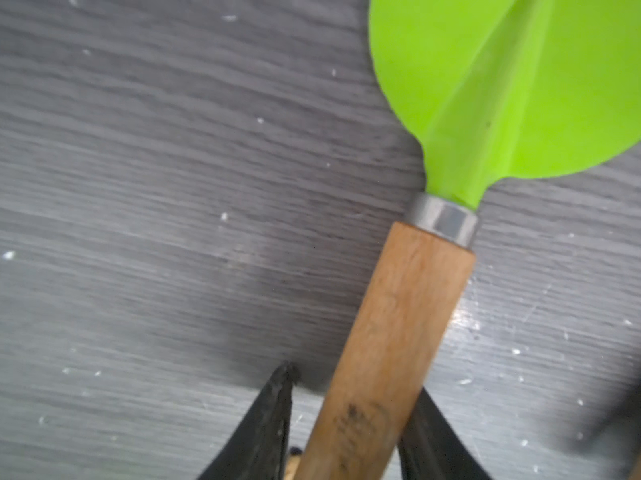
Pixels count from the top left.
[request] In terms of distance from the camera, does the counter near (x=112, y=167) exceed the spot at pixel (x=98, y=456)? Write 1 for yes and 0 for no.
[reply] 0
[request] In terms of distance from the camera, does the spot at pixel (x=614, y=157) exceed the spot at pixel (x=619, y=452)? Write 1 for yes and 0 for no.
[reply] 0
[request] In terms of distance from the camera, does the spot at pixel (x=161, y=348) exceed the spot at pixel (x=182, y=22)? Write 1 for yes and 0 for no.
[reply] 1
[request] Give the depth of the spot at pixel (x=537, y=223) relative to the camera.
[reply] About 72 millimetres.
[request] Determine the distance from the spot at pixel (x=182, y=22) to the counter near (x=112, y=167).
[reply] About 38 millimetres.
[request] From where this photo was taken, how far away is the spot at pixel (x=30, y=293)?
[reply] About 88 millimetres.
